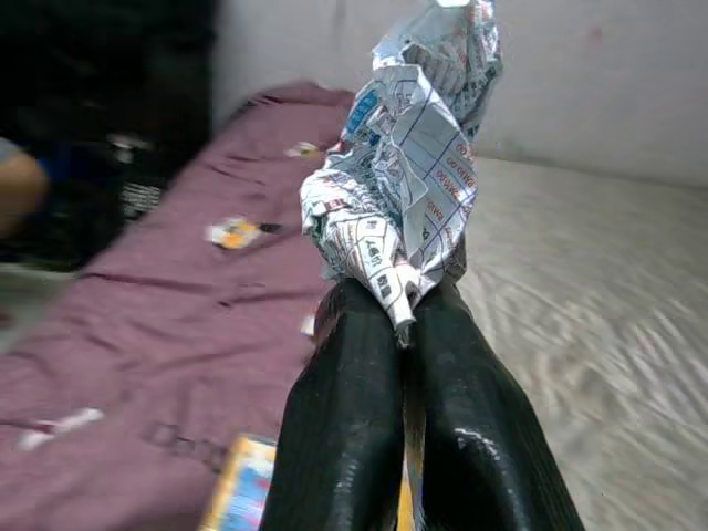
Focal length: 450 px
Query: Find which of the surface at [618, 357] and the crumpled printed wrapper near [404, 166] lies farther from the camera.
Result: The surface at [618, 357]
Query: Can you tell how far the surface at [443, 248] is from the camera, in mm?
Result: 86 mm
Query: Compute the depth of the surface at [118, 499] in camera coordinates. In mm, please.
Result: 371 mm
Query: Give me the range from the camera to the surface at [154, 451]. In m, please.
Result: 0.406 m
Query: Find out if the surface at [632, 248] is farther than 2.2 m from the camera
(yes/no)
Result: No
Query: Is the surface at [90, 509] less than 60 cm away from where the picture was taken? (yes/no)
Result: Yes
